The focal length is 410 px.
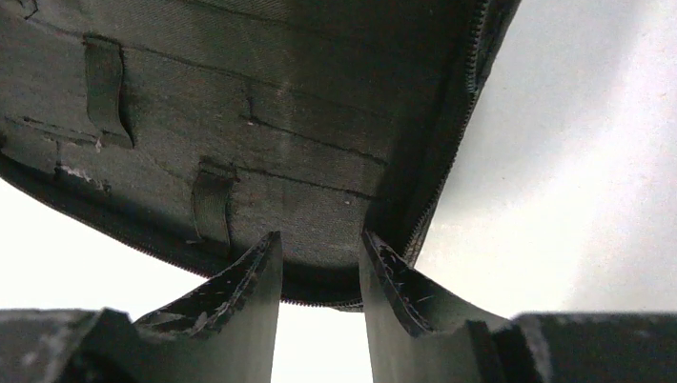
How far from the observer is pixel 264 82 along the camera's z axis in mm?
132

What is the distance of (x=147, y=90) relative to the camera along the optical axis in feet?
0.486

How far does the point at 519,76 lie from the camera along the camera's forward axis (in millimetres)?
113

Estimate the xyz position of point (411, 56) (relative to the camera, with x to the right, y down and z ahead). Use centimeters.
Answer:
(2.0, -3.8, 11.6)

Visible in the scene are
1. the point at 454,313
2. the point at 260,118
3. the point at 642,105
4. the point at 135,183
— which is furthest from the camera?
the point at 135,183

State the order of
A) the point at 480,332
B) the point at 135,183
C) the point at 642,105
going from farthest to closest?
the point at 135,183 → the point at 642,105 → the point at 480,332

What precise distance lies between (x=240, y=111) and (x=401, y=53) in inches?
2.28

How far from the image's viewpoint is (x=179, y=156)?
0.157 m

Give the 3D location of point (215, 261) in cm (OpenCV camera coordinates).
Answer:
(-5.2, 2.9, 17.0)

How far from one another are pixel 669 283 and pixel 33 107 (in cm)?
24.1

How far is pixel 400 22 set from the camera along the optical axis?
0.368 feet

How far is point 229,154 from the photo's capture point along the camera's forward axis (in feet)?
0.491

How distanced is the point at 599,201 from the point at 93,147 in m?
0.186

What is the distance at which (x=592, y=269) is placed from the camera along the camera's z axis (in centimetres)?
13.2

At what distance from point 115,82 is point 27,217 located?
13.0 cm

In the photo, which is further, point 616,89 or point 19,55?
point 19,55

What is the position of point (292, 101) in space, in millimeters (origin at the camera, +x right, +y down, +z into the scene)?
(-15, -29, 132)

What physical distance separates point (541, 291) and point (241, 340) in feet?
0.364

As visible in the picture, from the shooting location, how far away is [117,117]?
0.515ft

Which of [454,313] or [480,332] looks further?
[454,313]

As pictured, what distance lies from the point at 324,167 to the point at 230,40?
0.167 feet

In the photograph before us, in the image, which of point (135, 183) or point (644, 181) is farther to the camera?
point (135, 183)

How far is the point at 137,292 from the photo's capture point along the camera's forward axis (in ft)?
0.720
